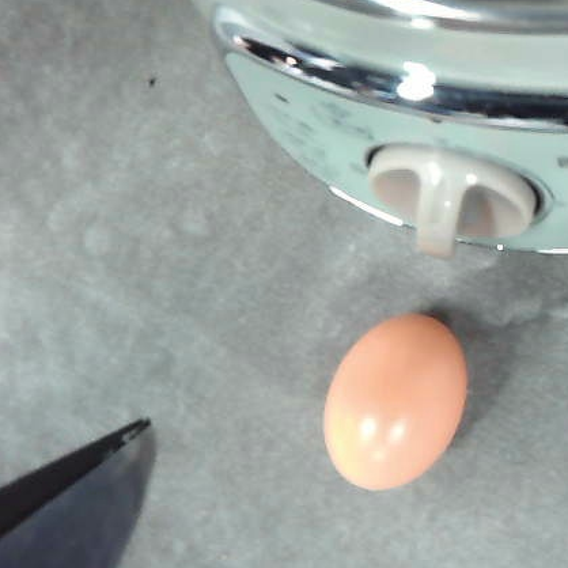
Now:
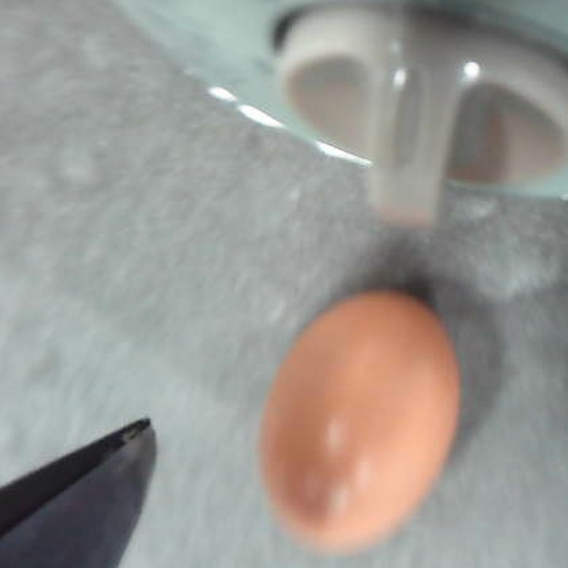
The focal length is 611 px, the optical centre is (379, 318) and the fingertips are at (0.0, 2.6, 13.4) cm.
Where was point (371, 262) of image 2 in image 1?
[406, 297]
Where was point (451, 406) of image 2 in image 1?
[460, 400]
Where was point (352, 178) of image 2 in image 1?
[393, 237]
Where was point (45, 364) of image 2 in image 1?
[160, 366]
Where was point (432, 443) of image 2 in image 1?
[445, 425]
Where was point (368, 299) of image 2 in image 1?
[406, 319]
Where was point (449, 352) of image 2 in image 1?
[460, 361]
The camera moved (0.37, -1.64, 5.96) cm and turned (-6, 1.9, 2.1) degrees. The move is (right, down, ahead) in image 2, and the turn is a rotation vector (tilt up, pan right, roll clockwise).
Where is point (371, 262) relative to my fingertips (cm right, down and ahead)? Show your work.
In image 1: (406, 297)
Lens distortion: small
With the camera's turn undone = (406, 297) rotated by (6, -1.9, -2.1) degrees = (384, 232)
Disparity in y = 232 - 262 = -30 px
Pixels from centre = 232 - 318 = -86 px
Depth = (focal length * move down - pixels from centre * move ahead) / disparity = (611 * (-1.64) - (-86) * 5.96) / (-30) = (-1002.04 - (-512.56)) / (-30) = -489.48 / (-30) = 16.3 cm
Right of the camera = (x - centre x) * depth / focal length = (371 - 379) * 16.3 / 611 = -0.2 cm
Down from the camera = (y - centre y) * depth / focal length = (262 - 318) * 16.3 / 611 = -1.5 cm
From the fingertips = (right, down, depth) - fingertips = (-0.2, -1.5, 16.3) - (0.0, 2.6, 13.4) = (-0.2, -4.1, 2.9) cm
Is that point where the fingertips would close? no
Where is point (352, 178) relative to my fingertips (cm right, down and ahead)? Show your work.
In image 1: (393, 237)
Lens distortion: small
With the camera's turn undone = (393, 237) rotated by (6, -1.9, -2.1) degrees = (369, 171)
Disparity in x = 369 - 352 = 17 px
Pixels from centre = 369 - 379 = -10 px
Depth = (focal length * move right - pixels from centre * move ahead) / disparity = (611 * 0.37 - (-10) * 5.96) / 17 = (226.07 - (-59.6)) / 17 = 285.67 / 17 = 16.8 cm
Right of the camera = (x - centre x) * depth / focal length = (352 - 379) * 16.8 / 611 = -0.7 cm
Down from the camera = (y - centre y) * depth / focal length = (178 - 318) * 16.8 / 611 = -3.8 cm
From the fingertips = (right, down, depth) - fingertips = (-0.7, -3.8, 16.8) - (0.0, 2.6, 13.4) = (-0.7, -6.4, 3.4) cm
Is that point where the fingertips would close? no
